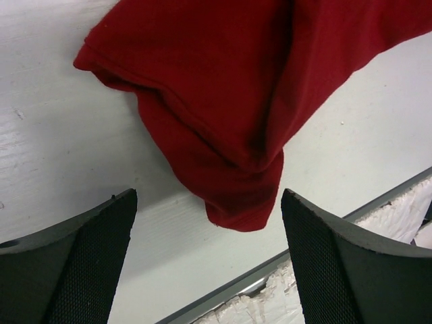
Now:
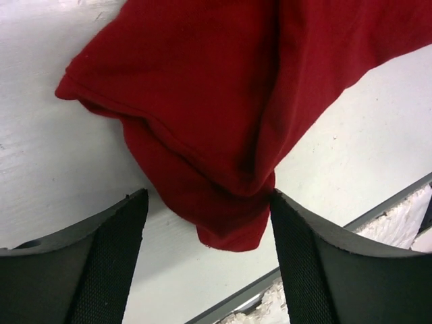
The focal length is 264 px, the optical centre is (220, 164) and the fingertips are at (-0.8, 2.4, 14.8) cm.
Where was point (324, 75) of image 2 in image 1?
[335, 53]
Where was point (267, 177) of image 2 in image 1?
[276, 155]
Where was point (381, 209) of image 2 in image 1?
[386, 198]
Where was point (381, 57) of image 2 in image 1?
[391, 39]
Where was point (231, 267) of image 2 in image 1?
[237, 249]
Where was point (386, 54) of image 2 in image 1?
[396, 37]
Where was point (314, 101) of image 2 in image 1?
[324, 80]
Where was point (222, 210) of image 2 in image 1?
[232, 185]
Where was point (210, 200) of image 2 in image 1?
[220, 176]
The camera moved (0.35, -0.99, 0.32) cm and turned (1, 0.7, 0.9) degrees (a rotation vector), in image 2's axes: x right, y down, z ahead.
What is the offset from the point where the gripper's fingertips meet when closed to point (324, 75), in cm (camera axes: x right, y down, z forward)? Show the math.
In image 1: (335, 53)
Lens distortion: small
With the camera's turn undone = (335, 53) rotated by (-1, -0.7, -0.9) degrees = (329, 57)
Shift in y = 57 − 75 = -18 px
Pixels from centre = 57 − 164 = -107 px
Depth = (focal length × move down − pixels from centre × move ahead) ÷ shift = (264 × (-0.99) − (-107) × 0.32) ÷ (-18) = (-261.36 − (-34.24)) ÷ (-18) = -227.12 ÷ (-18) = 12.6 cm
Right of the camera = (x − centre x) × depth ÷ focal length = (324 − 220) × 12.6 ÷ 264 = 5.0 cm
Down from the camera = (y − centre y) × depth ÷ focal length = (75 − 164) × 12.6 ÷ 264 = -4.2 cm
From the fingertips = (right, down, depth) − fingertips = (5.0, -4.2, 12.6) − (-0.8, 2.4, 14.8) = (5.8, -6.6, -2.2) cm
Between the fingers? no
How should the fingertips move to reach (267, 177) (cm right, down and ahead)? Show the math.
In image 1: (276, 155)
Lens distortion: small
With the camera's turn undone = (276, 155) rotated by (-1, -0.7, -0.9) degrees = (273, 159)
Shift in y = 159 − 177 = -18 px
Pixels from centre = 159 − 164 = -5 px
Depth = (focal length × move down − pixels from centre × move ahead) ÷ shift = (264 × (-0.99) − (-5) × 0.32) ÷ (-18) = (-261.36 − (-1.6)) ÷ (-18) = -259.76 ÷ (-18) = 14.4 cm
Right of the camera = (x − centre x) × depth ÷ focal length = (267 − 220) × 14.4 ÷ 264 = 2.6 cm
Down from the camera = (y − centre y) × depth ÷ focal length = (177 − 164) × 14.4 ÷ 264 = 0.7 cm
From the fingertips = (right, down, depth) − fingertips = (2.6, 0.7, 14.4) − (-0.8, 2.4, 14.8) = (3.4, -1.7, -0.4) cm
Between the fingers? maybe
